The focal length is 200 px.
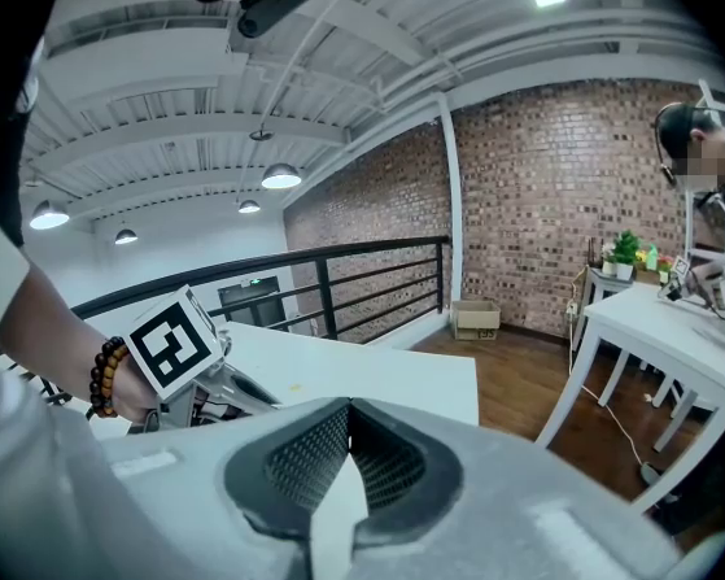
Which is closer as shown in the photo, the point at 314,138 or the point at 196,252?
the point at 314,138

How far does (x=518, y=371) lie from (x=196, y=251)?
6.426 meters

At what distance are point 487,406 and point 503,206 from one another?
169.2 centimetres

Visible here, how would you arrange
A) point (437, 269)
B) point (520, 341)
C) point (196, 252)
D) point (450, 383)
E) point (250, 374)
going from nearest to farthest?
point (450, 383)
point (250, 374)
point (520, 341)
point (437, 269)
point (196, 252)

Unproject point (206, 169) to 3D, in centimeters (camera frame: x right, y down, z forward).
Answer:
(-299.6, -242.2, 288.3)

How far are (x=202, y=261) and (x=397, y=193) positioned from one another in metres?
5.006

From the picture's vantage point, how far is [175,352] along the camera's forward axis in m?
0.113

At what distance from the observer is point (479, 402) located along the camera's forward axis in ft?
3.321

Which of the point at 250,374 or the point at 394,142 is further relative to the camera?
the point at 394,142

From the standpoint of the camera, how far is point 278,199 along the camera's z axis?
5304mm

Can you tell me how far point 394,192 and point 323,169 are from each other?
1776mm

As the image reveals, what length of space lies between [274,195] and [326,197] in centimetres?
261.3

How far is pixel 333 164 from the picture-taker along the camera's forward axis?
10.482 ft

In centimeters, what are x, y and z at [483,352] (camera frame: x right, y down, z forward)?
(104.7, 52.3, 149.0)

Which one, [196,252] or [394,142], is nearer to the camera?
[394,142]

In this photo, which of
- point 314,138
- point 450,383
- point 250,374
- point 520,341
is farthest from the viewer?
point 314,138

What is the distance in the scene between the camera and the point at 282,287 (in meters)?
6.083

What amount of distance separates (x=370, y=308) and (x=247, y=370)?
10.175 feet

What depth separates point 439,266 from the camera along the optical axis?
2.036 metres

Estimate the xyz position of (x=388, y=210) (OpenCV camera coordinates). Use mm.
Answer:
(363, -1103, 2626)

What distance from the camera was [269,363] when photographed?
1.214 feet

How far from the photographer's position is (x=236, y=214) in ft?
15.263

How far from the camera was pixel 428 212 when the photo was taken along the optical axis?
7.150 ft
